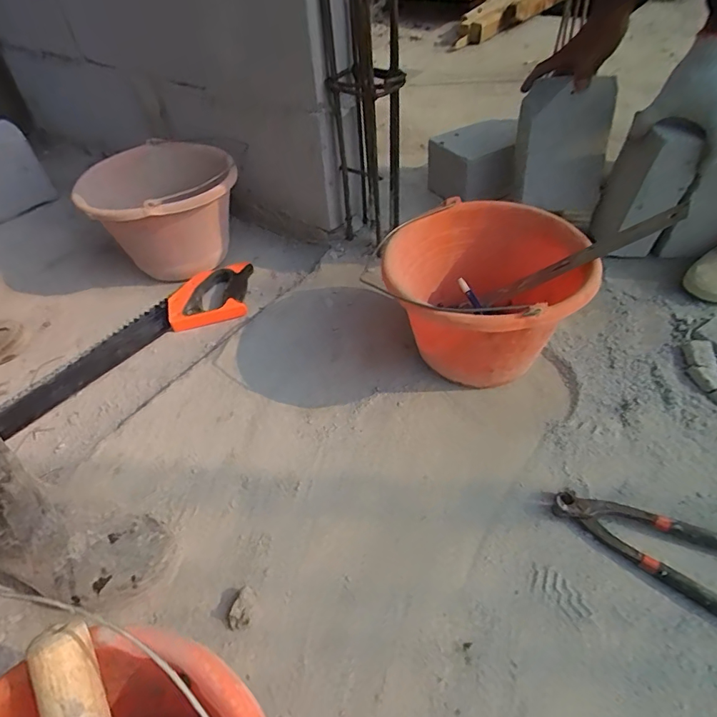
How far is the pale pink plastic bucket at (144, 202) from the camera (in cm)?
84.8
